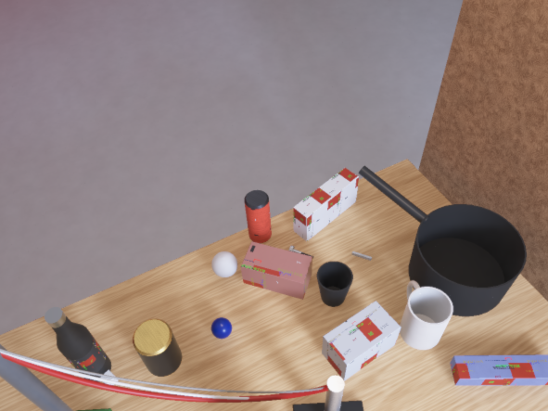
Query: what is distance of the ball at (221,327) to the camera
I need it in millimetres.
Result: 1006
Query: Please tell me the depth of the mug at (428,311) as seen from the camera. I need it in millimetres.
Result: 1032
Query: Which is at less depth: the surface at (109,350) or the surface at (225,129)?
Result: surface at (109,350)
